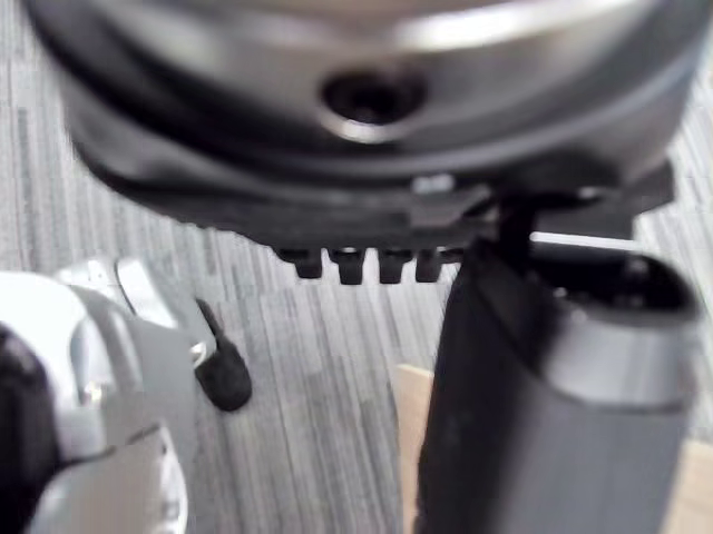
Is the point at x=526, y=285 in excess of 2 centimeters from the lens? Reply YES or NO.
YES
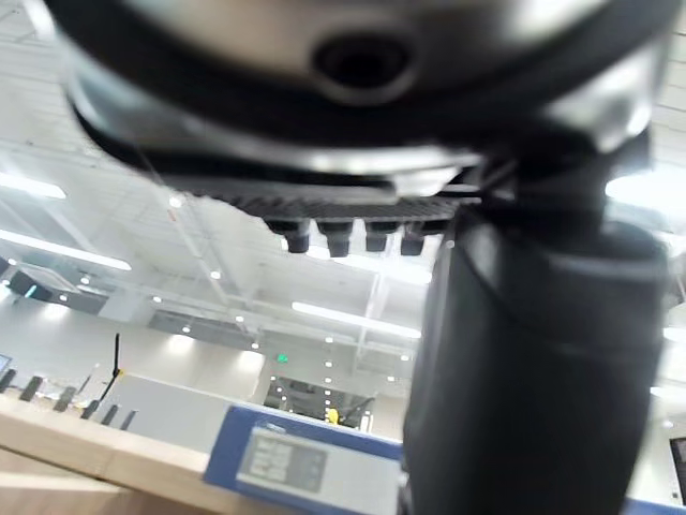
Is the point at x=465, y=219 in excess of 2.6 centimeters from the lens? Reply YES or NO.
YES
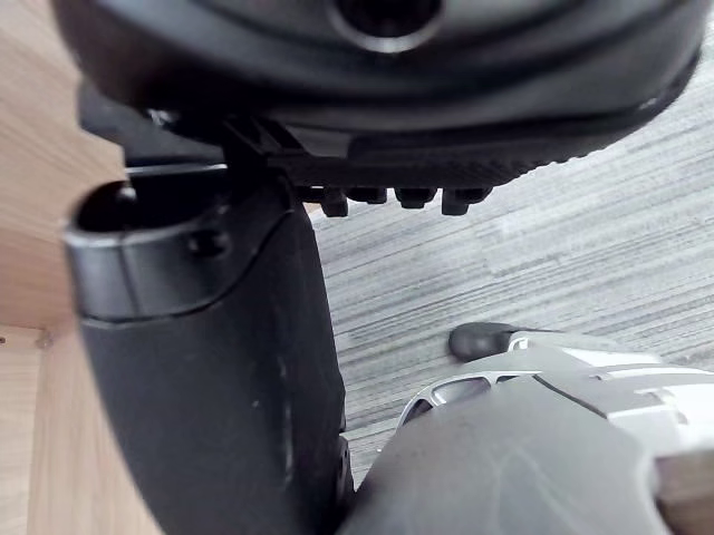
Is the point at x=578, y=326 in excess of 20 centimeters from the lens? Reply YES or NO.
YES
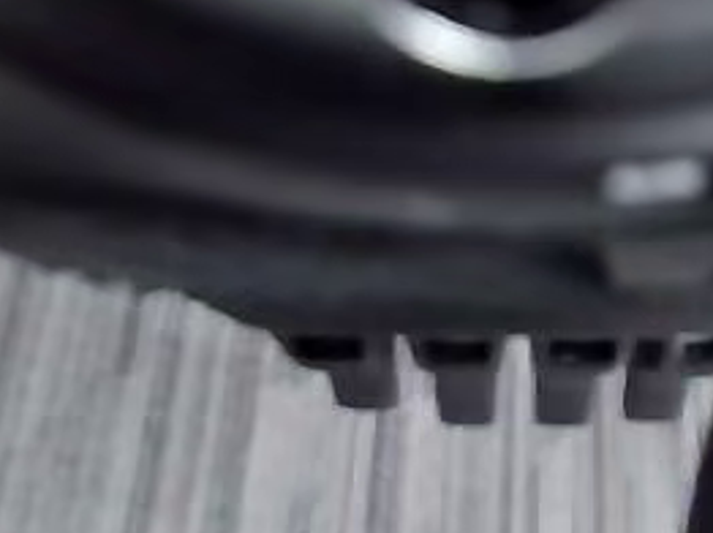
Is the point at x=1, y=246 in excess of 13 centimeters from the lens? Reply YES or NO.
NO
